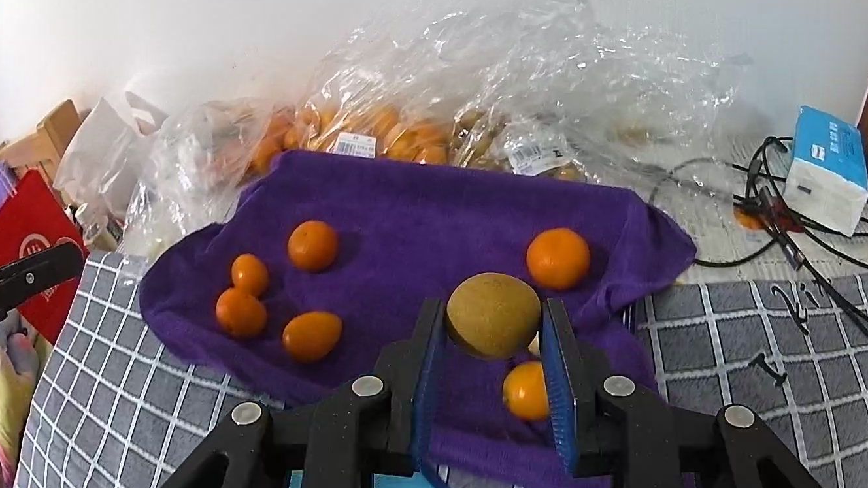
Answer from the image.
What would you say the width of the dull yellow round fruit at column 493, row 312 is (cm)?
~2.6 cm
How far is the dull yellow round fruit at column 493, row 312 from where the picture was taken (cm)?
~10.9 cm
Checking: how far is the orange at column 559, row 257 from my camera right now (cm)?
~25.3 cm
